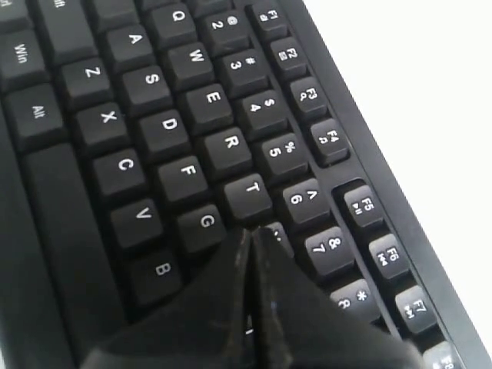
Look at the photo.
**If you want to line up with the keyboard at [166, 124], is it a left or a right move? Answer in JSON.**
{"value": "left"}

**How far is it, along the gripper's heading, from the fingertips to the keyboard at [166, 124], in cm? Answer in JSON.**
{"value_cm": 3.2}

